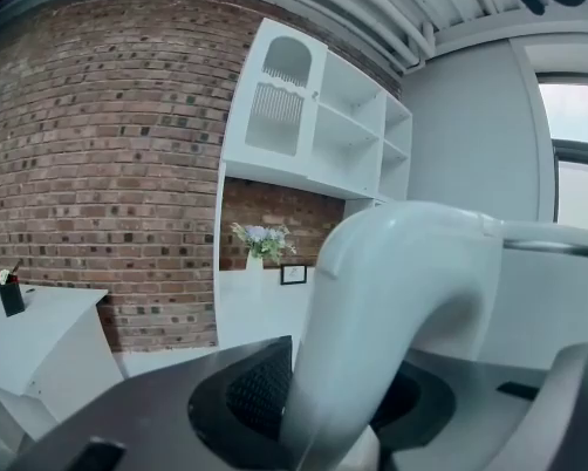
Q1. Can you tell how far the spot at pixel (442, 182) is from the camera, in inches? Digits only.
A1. 39.6

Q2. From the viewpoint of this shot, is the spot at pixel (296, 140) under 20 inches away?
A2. Nope.

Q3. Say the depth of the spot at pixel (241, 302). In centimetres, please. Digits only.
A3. 80.8

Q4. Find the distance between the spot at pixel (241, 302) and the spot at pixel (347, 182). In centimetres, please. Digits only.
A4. 88.2

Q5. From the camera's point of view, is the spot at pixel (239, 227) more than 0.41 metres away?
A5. Yep.

